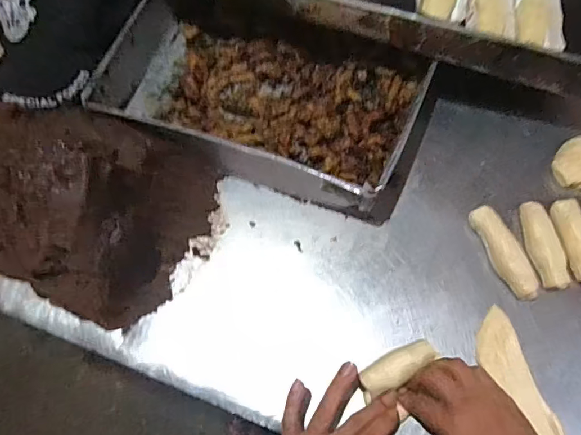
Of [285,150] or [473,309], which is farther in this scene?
[285,150]

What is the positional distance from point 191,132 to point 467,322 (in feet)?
1.193

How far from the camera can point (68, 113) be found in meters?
0.522

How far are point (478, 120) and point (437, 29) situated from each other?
0.138 meters

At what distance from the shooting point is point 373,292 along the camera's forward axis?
48.7 centimetres

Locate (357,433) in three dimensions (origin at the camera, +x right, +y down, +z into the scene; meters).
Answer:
(0.061, 0.190, 0.391)

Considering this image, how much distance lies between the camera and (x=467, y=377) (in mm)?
387

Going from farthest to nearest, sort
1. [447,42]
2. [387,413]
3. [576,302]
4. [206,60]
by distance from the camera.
1. [206,60]
2. [447,42]
3. [576,302]
4. [387,413]

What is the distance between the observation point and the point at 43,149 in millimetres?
436

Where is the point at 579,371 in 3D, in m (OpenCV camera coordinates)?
(0.299, 0.160, 0.430)

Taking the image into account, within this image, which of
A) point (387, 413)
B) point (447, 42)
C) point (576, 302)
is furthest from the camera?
point (447, 42)

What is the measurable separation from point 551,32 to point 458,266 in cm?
33.2

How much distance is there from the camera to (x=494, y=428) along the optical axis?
353mm

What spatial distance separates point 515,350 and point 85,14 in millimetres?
658

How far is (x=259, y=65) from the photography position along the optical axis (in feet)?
1.995

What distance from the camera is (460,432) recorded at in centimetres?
35.8

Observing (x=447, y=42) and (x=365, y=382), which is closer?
(x=365, y=382)

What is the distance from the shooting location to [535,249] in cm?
47.7

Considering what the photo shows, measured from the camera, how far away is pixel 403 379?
41.1 cm

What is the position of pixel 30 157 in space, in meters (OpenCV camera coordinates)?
(-0.232, -0.054, 0.434)

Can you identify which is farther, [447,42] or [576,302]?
[447,42]

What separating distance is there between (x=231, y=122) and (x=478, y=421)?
0.422m

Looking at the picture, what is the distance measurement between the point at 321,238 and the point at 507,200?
0.751ft
